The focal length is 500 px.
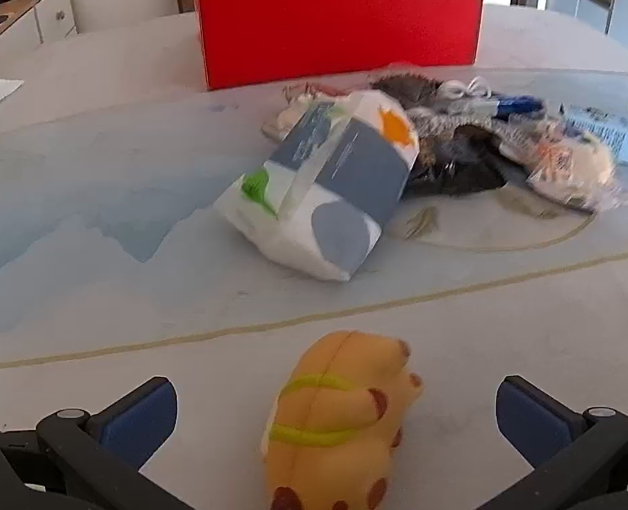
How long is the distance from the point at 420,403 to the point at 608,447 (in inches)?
5.41

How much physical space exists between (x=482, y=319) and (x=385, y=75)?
30.9 cm

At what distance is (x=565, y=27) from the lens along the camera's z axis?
2.136 ft

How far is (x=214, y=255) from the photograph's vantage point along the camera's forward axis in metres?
0.282

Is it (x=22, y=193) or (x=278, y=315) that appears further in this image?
(x=22, y=193)

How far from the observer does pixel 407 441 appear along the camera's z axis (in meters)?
0.194

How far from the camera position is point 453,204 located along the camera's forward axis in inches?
12.18

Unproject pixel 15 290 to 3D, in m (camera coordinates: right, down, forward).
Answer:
(-0.181, 0.021, 0.263)

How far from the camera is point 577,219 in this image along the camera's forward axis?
0.299 metres

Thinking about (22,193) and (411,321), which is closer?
(411,321)

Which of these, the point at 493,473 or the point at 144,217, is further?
the point at 144,217

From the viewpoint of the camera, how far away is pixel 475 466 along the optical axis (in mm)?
183

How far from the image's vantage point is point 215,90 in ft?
1.474

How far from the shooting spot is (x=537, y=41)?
579mm

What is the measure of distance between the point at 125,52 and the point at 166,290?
0.431m

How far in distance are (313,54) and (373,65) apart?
0.208ft

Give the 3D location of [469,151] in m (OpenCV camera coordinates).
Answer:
(0.099, -0.067, 0.304)
